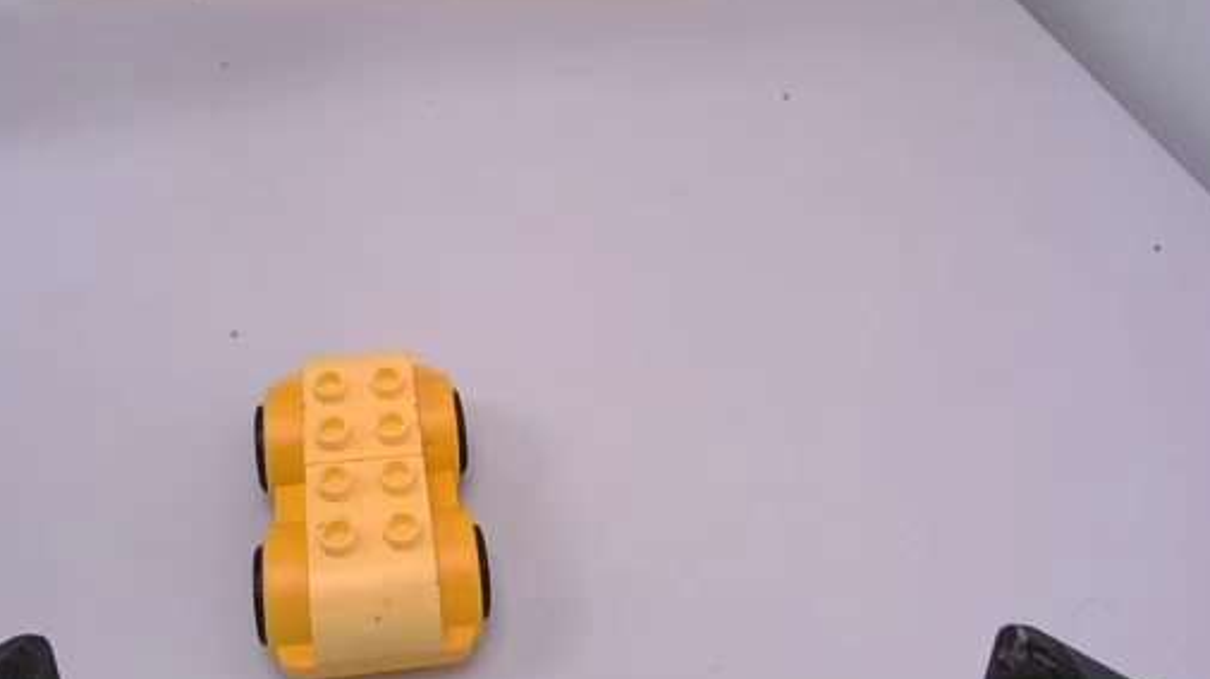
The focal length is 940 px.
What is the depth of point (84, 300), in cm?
33.0
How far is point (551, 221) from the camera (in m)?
0.379
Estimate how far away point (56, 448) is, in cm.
29.0
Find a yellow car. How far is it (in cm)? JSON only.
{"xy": [369, 574], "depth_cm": 23.0}
